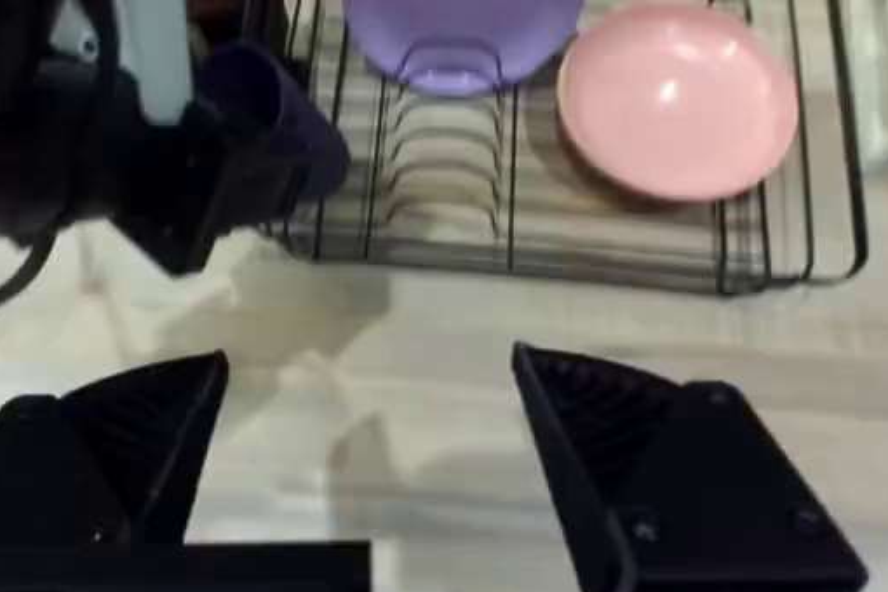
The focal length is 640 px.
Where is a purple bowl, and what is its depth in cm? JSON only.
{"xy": [455, 46], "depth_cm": 50.6}
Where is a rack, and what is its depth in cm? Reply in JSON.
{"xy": [470, 194], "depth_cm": 51.0}
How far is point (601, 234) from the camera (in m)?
0.496
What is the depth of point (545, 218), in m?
0.501
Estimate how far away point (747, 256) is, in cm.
48.6
